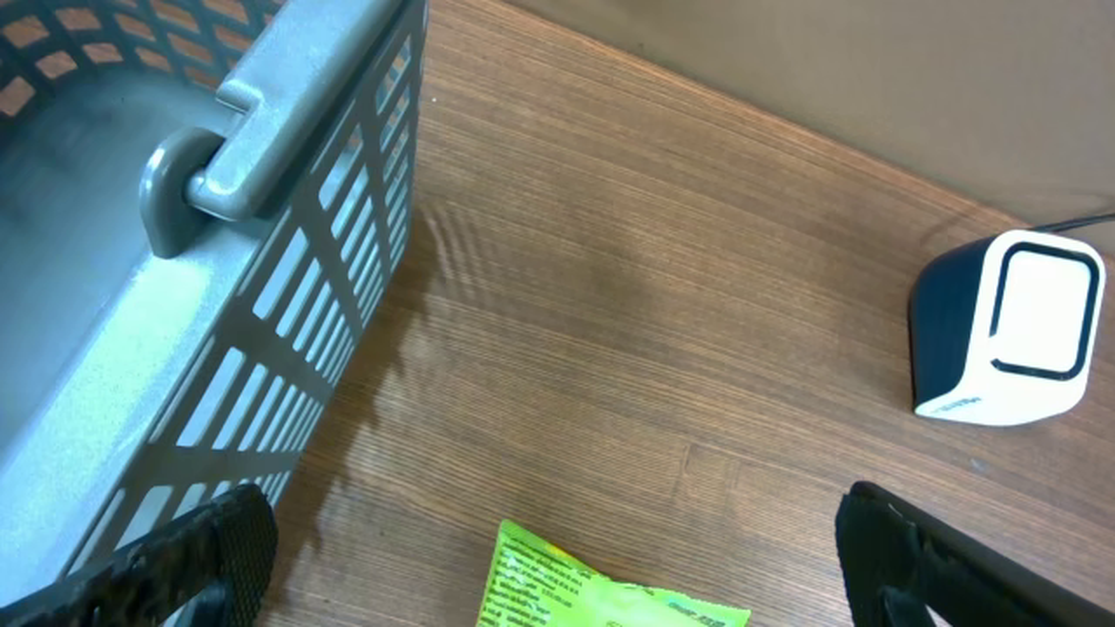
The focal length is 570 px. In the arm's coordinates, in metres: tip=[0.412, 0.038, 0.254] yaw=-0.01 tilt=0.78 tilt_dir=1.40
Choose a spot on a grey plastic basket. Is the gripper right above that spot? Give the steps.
Grey plastic basket: pixel (206, 208)
Going straight down, the gripper lands at: (488, 502)
Offset right in the image ≈ -0.073 m
Offset up in the image ≈ 0.059 m
Image right, in the arm's axes = (cos(yaw), sin(yaw)) = (cos(-0.01), sin(-0.01)) = (1.000, -0.010)
Image up, in the arm's axes = (-sin(yaw), cos(yaw)) = (0.010, 1.000)
Move = offset right × image right + offset up × image up = -0.073 × (1.000, -0.010) + 0.059 × (0.010, 1.000) = (-0.072, 0.060) m
New position = tip + move = (0.412, 0.038) + (-0.072, 0.060) = (0.340, 0.098) m
Length of the move = √((-0.072)² + 0.060²) = 0.094 m
Lined up (within 0.02 m)? 0.094 ≥ 0.02, so no
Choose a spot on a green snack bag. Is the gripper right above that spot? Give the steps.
Green snack bag: pixel (547, 593)
Going straight down, the gripper lands at: (488, 502)
Offset right in the image ≈ 0.032 m
Offset up in the image ≈ -0.048 m
Image right, in the arm's axes = (cos(yaw), sin(yaw)) = (cos(-0.01), sin(-0.01)) = (1.000, -0.010)
Image up, in the arm's axes = (-sin(yaw), cos(yaw)) = (0.010, 1.000)
Move = offset right × image right + offset up × image up = 0.032 × (1.000, -0.010) + (-0.048) × (0.010, 1.000) = (0.032, -0.048) m
New position = tip + move = (0.412, 0.038) + (0.032, -0.048) = (0.444, -0.010) m
Length of the move = √(0.032² + (-0.048)²) = 0.058 m
Lined up (within 0.02 m)? 0.058 ≥ 0.02, so no
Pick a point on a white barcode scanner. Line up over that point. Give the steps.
White barcode scanner: pixel (1007, 293)
Going straight down, the gripper lands at: (488, 502)
Offset right in the image ≈ 0.320 m
Offset up in the image ≈ 0.127 m
Image right, in the arm's axes = (cos(yaw), sin(yaw)) = (cos(-0.01), sin(-0.01)) = (1.000, -0.010)
Image up, in the arm's axes = (-sin(yaw), cos(yaw)) = (0.010, 1.000)
Move = offset right × image right + offset up × image up = 0.320 × (1.000, -0.010) + 0.127 × (0.010, 1.000) = (0.321, 0.124) m
New position = tip + move = (0.412, 0.038) + (0.321, 0.124) = (0.733, 0.162) m
Length of the move = √(0.321² + 0.124²) = 0.344 m
Lined up before the move (within 0.02 m)? 0.344 ≥ 0.02, so no
